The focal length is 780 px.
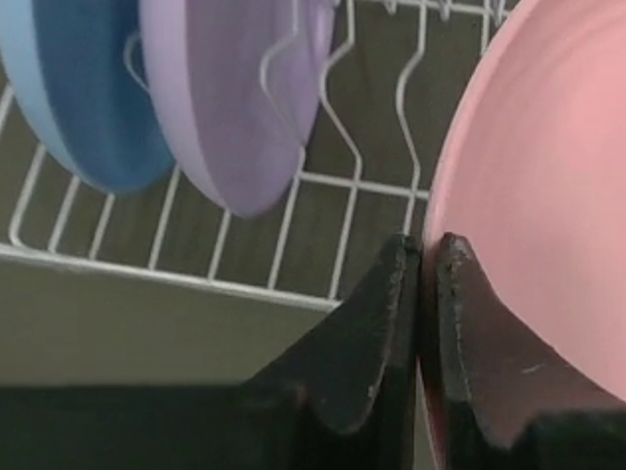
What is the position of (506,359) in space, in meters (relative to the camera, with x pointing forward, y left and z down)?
(0.086, -0.022, 0.014)

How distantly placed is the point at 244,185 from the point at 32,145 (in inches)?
6.65

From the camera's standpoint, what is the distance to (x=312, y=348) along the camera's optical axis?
3.71 inches

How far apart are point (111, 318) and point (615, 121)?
0.297 m

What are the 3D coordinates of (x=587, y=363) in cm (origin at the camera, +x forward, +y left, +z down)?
(17.5, -6.3, 3.0)

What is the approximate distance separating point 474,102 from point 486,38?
11.72 inches

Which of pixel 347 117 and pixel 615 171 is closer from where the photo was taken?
pixel 615 171

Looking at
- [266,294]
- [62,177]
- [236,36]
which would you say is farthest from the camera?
[62,177]

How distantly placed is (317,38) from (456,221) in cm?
28.5

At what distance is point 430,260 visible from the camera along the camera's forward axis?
132mm

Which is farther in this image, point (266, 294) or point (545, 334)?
point (266, 294)

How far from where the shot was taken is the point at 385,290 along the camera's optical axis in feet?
0.373

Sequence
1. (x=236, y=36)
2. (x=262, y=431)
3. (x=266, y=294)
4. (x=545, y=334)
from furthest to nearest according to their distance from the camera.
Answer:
1. (x=266, y=294)
2. (x=236, y=36)
3. (x=545, y=334)
4. (x=262, y=431)

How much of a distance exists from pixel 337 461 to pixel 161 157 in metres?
0.354

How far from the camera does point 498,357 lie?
0.286 ft

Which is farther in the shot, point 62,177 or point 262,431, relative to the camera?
point 62,177

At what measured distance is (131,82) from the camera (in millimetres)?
369

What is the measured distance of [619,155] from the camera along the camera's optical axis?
0.179 meters

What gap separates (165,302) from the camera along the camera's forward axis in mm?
409

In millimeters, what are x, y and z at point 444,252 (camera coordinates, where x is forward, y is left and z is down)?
(133, -23, 3)

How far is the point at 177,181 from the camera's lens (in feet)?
1.386

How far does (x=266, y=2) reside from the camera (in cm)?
35.1
